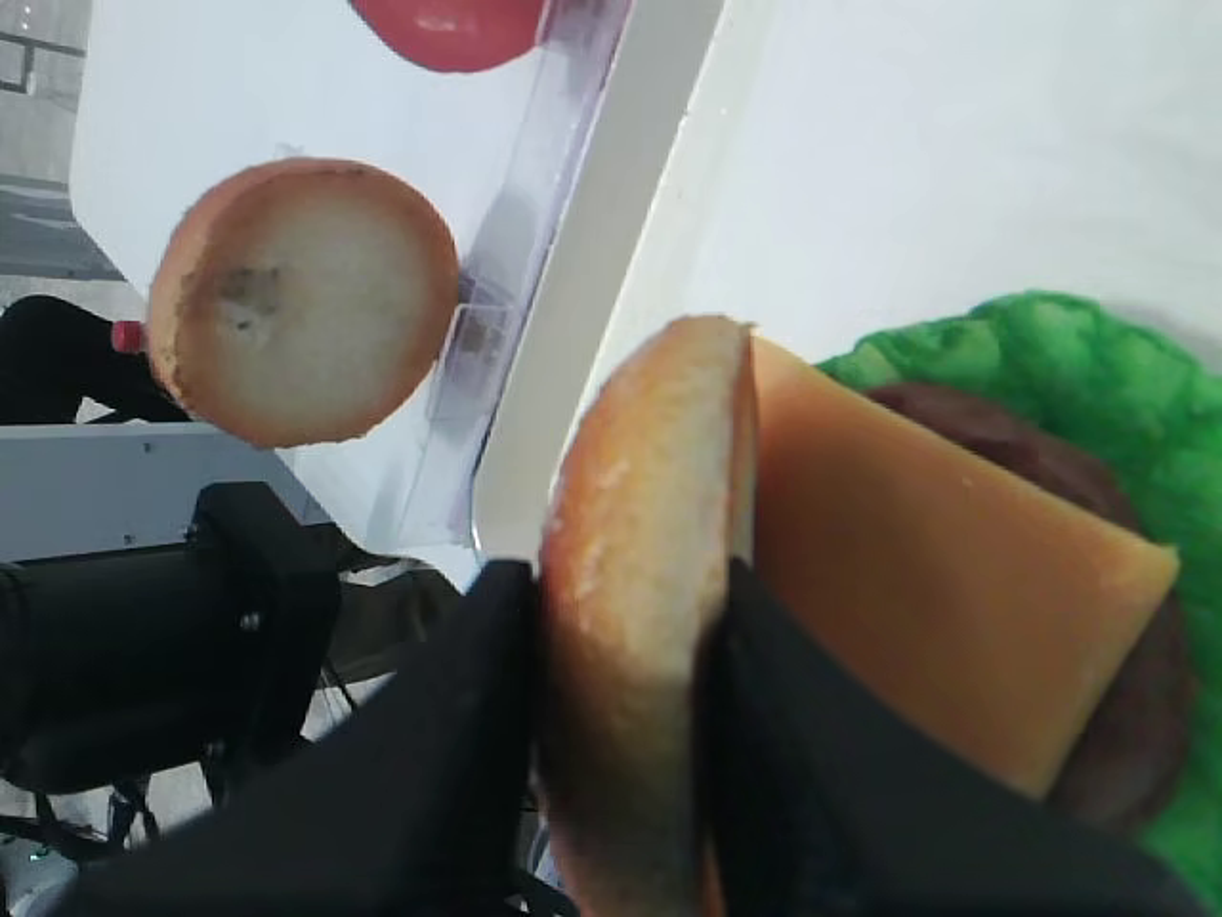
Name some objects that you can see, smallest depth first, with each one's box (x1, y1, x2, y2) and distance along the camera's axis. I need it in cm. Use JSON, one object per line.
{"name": "round bread bun", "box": [538, 317, 756, 917], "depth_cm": 10.3}
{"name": "orange cheese slice", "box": [754, 340, 1178, 797], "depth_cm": 13.5}
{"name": "brown burger patty", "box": [869, 382, 1195, 833], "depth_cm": 13.8}
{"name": "green lettuce leaf", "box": [821, 290, 1222, 913], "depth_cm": 16.1}
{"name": "round bread bun", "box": [147, 159, 458, 447], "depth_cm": 27.6}
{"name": "clear plastic tray", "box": [380, 0, 630, 544], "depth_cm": 31.9}

